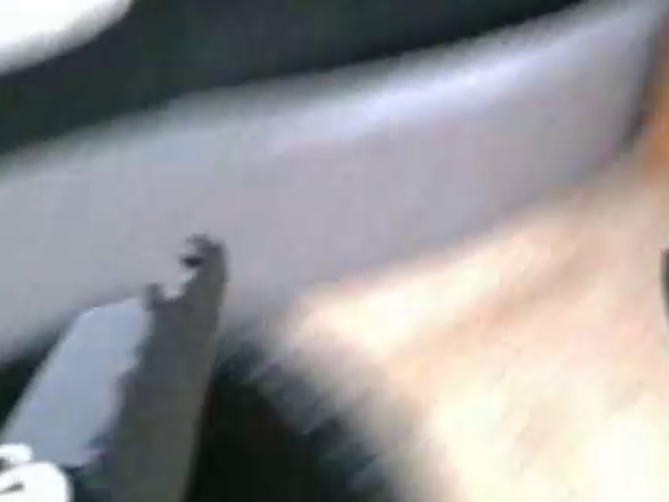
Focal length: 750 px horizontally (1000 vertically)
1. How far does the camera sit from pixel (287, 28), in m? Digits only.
0.758
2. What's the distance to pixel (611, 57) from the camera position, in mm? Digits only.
958
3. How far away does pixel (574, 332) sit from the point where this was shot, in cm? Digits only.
82.5
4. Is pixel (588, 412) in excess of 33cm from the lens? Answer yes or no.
Yes.
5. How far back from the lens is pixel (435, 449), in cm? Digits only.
72.0
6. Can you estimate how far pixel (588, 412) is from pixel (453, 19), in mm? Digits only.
357
